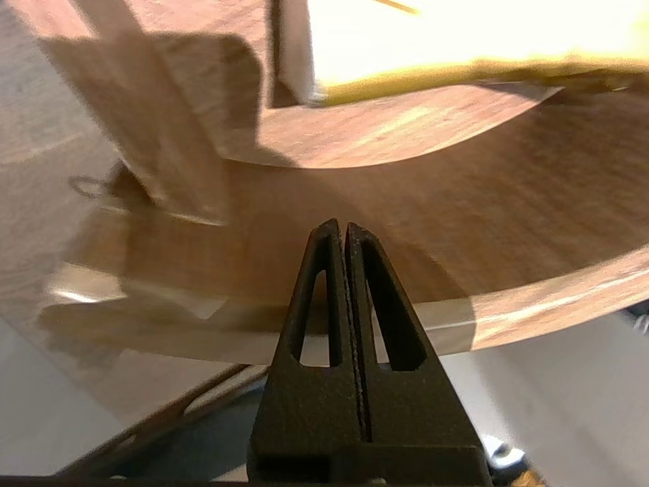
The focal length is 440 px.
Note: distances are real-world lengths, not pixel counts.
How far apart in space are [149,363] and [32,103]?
537 mm

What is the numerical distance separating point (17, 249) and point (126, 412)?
17.21 inches

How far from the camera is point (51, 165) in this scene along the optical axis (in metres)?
0.68

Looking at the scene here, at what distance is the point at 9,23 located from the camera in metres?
0.58

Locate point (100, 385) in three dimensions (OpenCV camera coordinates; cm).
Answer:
(-47.6, 30.2, 90.4)

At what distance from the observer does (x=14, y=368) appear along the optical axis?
763 mm

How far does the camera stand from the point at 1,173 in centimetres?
67.1

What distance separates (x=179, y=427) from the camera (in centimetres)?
25.3

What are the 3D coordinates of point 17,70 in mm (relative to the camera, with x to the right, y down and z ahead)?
(-443, -249, 611)

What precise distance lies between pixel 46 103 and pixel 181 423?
23.54 inches

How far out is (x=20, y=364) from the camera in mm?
780

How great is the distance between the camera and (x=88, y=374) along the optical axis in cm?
88.5

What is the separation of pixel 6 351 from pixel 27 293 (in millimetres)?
113

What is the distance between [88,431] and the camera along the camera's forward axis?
0.87 meters

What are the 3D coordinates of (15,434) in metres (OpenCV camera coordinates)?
(-0.526, 0.326, 0.715)

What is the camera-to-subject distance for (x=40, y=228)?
28.47 inches
